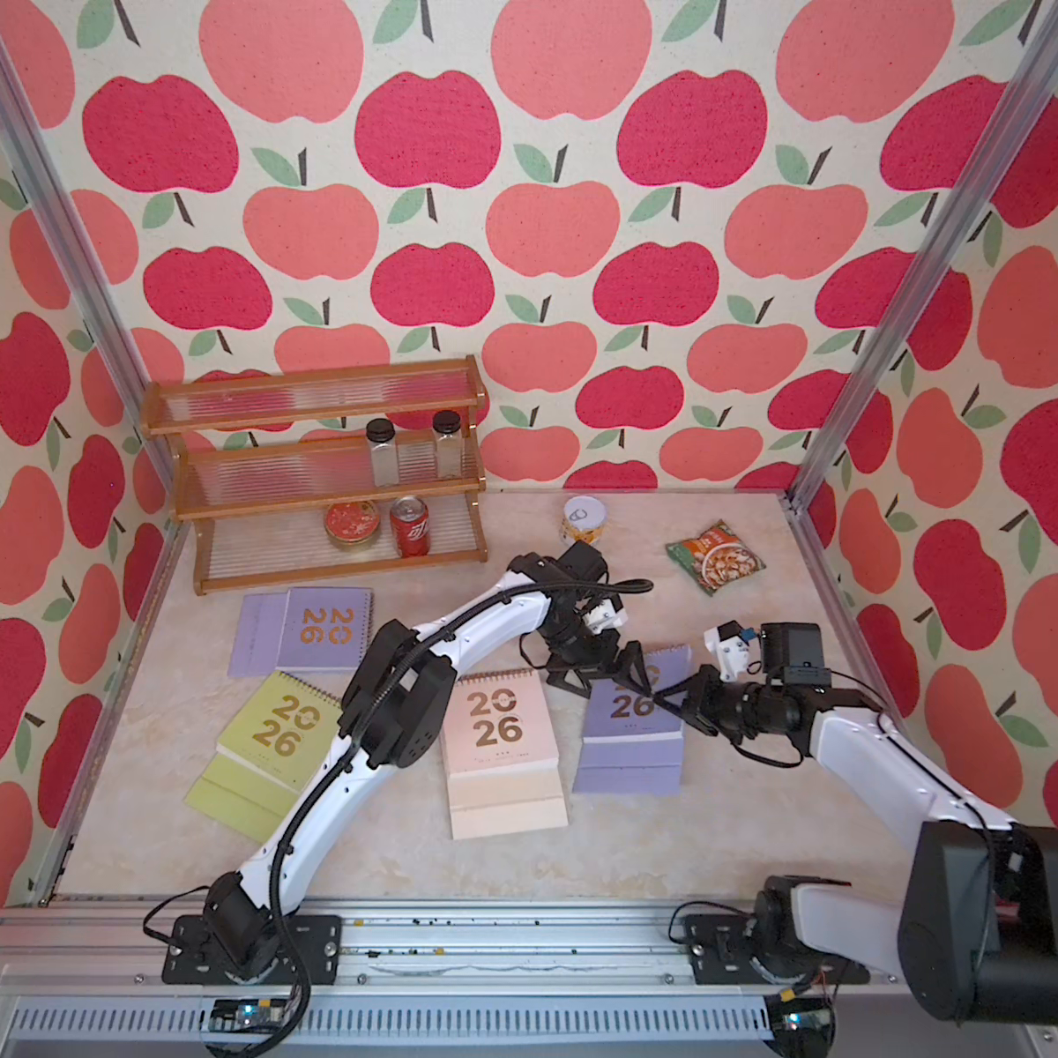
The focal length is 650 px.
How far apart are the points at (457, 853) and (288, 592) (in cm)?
48.6
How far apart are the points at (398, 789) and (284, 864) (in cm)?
25.0
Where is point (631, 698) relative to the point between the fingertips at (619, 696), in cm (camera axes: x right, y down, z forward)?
1.1, -0.3, -2.5
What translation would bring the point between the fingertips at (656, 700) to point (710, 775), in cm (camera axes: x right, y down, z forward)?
7.9, 10.7, 1.5
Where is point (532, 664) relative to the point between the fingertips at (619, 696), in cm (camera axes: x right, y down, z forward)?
-13.3, -6.0, -7.8
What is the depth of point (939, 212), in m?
0.87
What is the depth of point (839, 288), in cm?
96.7
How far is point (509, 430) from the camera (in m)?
1.16
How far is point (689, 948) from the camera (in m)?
0.75
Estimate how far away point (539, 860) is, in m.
0.82
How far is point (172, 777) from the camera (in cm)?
89.2
